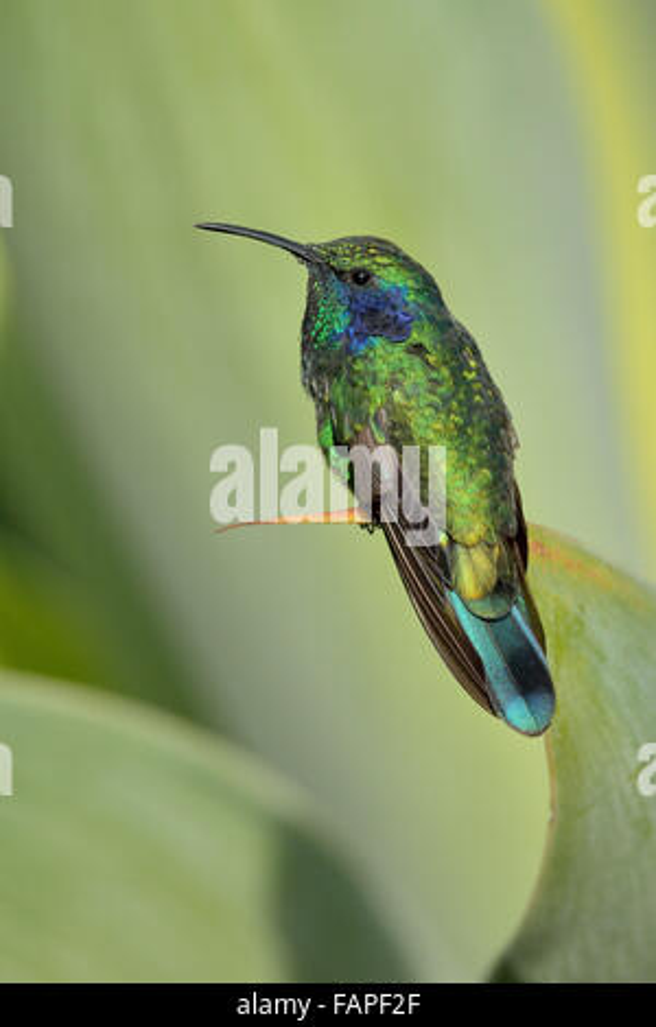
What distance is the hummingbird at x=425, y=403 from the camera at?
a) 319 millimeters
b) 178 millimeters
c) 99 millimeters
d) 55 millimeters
a
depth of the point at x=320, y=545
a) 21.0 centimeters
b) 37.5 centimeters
b
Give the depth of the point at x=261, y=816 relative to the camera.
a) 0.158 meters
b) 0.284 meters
b
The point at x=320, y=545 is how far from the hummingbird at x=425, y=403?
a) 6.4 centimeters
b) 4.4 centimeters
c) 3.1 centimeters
a
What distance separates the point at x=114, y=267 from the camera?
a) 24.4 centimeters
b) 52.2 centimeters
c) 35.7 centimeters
c
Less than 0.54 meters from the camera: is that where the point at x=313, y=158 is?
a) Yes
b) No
a
